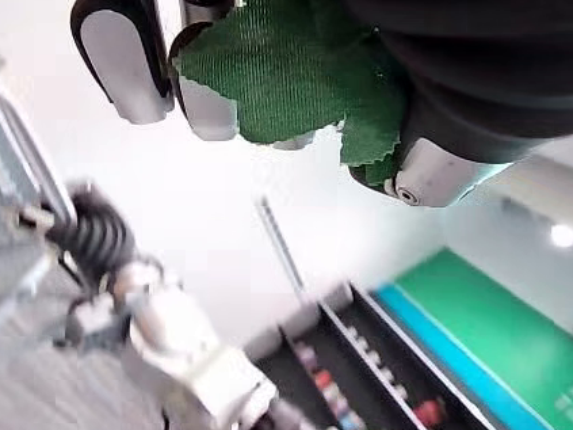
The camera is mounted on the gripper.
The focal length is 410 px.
Given point [313, 29] and point [407, 183], return the one closer to the camera.
Point [313, 29].
Taking depth into account, what's the distance between point [285, 0] and point [370, 34], in centimeters?
2 cm.
Distance between point [313, 29] and point [545, 132] please
(in centimeters)
5 cm.
Depth to point [232, 19], please. (in centimeters)
9 cm.
From point [232, 19], how far is point [407, 183], in centimeters?
6 cm.
For this image, determine the depth of point [370, 34]. (in centimeters)
8 cm.
